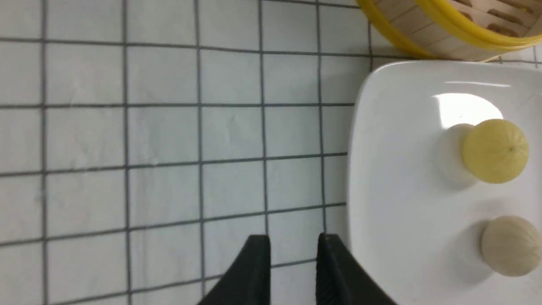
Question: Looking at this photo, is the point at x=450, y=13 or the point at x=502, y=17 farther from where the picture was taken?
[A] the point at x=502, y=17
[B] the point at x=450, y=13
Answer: A

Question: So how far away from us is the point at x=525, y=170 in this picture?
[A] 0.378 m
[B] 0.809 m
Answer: A

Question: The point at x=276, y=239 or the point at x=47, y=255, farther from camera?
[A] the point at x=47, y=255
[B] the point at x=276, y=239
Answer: B

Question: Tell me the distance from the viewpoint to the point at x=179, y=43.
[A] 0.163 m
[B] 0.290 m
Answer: B

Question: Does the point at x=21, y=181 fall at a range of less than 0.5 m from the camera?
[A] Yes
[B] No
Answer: A

